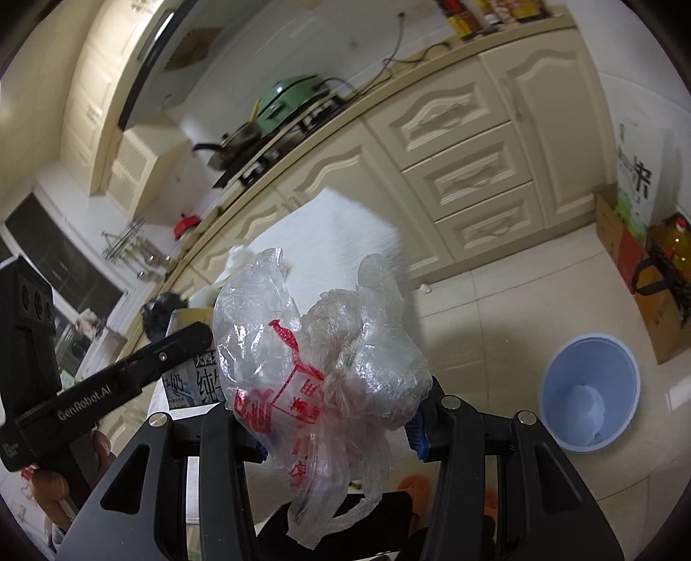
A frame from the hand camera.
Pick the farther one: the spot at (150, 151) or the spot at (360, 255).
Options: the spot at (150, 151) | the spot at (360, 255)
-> the spot at (150, 151)
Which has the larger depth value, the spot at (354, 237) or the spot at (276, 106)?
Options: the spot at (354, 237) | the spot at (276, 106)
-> the spot at (276, 106)
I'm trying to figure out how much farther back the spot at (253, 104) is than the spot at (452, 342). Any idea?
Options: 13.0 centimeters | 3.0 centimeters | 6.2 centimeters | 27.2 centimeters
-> 27.2 centimeters
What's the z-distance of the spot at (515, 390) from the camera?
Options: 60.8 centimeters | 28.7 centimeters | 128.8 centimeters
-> 60.8 centimeters
